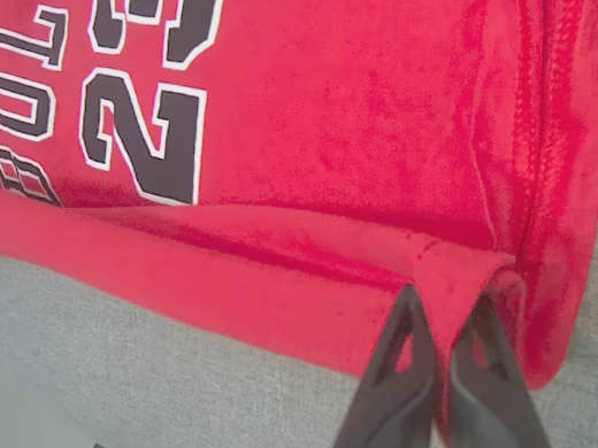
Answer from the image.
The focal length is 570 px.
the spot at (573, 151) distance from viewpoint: 4.9in
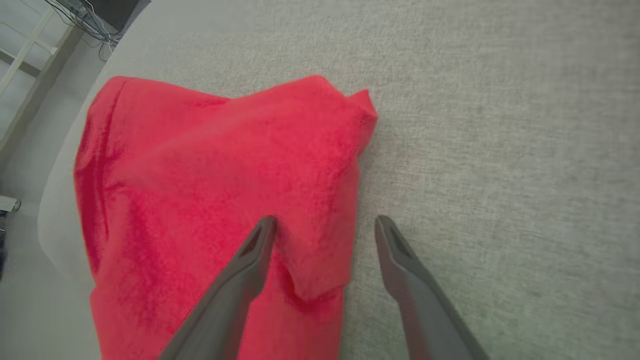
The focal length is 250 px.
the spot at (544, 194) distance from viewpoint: 3.6in
